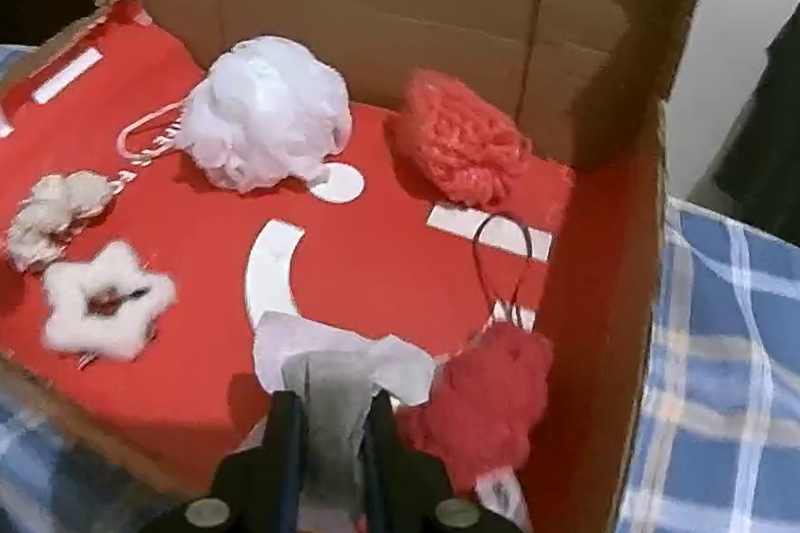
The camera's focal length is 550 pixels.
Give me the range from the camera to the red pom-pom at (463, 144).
Approximately 26.1 cm.

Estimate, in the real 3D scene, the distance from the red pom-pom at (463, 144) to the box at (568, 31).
It's about 8.7 cm.

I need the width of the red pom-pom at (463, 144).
Roughly 7.0 cm.

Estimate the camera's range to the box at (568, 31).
The camera is 24.9 cm from the box at (568, 31).

